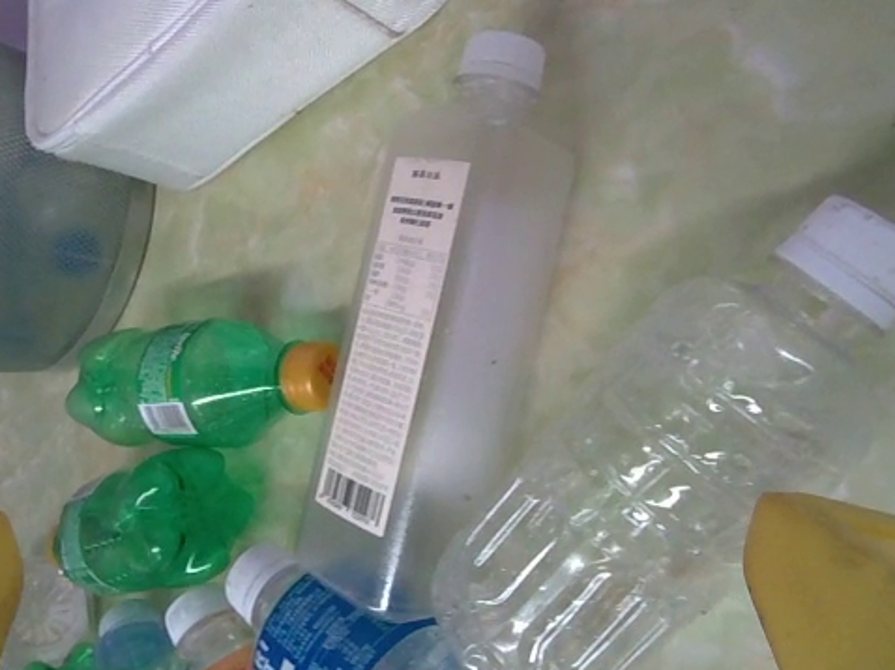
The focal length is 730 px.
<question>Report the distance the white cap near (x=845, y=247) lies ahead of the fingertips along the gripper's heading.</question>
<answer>8.9 cm.</answer>
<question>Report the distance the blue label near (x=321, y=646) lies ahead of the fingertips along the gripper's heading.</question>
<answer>9.5 cm.</answer>
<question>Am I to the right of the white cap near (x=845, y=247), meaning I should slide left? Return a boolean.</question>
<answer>False</answer>
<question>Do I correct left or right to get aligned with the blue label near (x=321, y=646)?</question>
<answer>Left.</answer>
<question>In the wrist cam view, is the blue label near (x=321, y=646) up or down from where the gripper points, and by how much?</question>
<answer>Down 14.7 cm.</answer>
